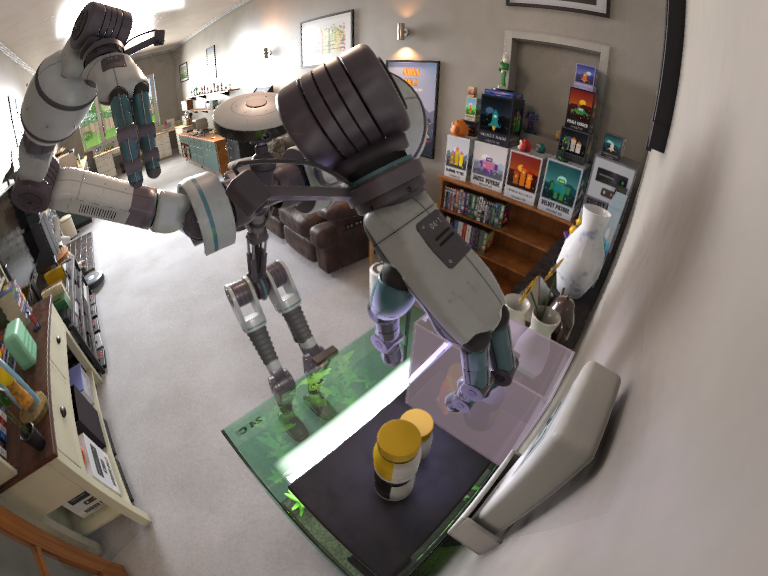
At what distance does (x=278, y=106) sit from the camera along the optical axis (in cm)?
20.5

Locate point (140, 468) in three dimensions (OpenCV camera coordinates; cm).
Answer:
(-138.5, 102.7, 134.0)

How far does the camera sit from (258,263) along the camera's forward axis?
122.1cm

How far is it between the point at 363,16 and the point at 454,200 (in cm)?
211.1

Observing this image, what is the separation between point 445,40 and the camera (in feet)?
7.098

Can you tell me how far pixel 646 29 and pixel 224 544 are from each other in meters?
3.688

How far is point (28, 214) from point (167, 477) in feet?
8.972

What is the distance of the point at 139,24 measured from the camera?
10.083 feet

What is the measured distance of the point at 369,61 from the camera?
0.187 meters

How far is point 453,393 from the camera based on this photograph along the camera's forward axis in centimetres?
29.6

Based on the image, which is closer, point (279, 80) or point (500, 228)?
point (500, 228)

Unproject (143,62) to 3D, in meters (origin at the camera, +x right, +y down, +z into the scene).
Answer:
(-6.501, -6.096, 5.849)

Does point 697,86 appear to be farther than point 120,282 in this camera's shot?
No

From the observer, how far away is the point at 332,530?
0.329 m

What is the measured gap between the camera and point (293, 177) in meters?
0.945

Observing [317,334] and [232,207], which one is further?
[317,334]

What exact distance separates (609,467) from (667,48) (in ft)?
1.729

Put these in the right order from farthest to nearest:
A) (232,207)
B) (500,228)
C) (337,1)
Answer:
(337,1)
(500,228)
(232,207)

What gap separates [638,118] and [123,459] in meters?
3.817

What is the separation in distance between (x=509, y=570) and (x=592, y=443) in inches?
2.41

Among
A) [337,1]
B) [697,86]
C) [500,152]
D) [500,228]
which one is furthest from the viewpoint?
[337,1]

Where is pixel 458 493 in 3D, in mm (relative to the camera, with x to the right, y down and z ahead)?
(97, 269, 371)

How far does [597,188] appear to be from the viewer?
4.747 feet
